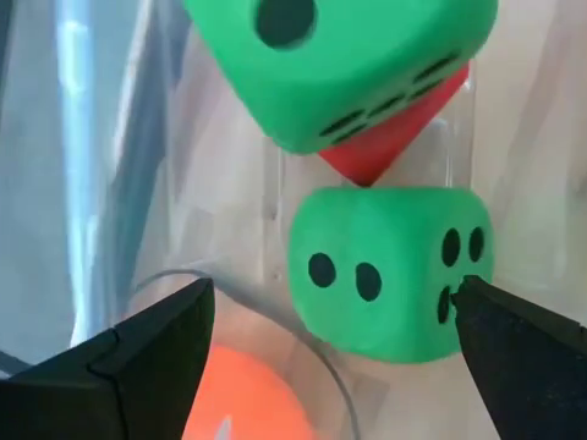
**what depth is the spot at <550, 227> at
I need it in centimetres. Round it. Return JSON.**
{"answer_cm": 24}

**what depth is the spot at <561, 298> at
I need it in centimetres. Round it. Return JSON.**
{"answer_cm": 24}

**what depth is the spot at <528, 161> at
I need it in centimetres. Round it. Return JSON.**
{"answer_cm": 24}

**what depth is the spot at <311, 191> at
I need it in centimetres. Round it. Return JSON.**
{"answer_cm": 27}

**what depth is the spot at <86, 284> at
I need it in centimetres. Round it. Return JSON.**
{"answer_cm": 31}

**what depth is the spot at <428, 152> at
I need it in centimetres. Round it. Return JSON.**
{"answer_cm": 25}

